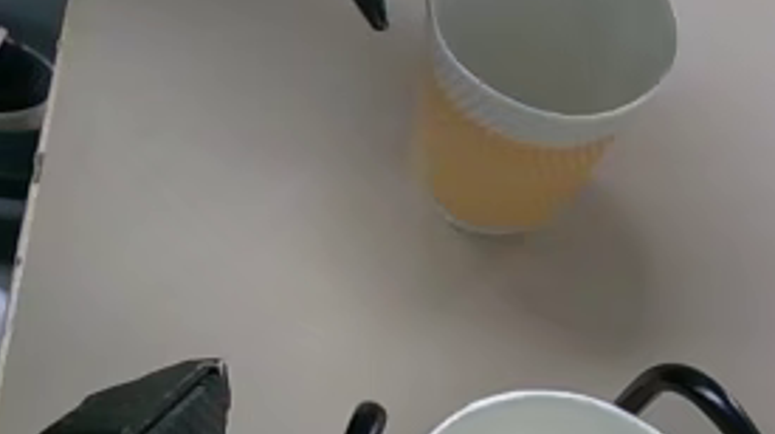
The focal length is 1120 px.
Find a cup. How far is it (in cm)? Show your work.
Pixel: (550, 18)
Endpoints: (430, 64), (657, 84)
Size in pixels = √((657 − 430)² + (84 − 64)²) = 228 px
True size ≈ 6.2 cm
Distance from the camera = focal length × true size / size in pixels = 1120 × 6.2 / 228 = 30.5 cm
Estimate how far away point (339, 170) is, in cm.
36.4
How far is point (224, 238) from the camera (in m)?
0.347
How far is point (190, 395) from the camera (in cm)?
9.4
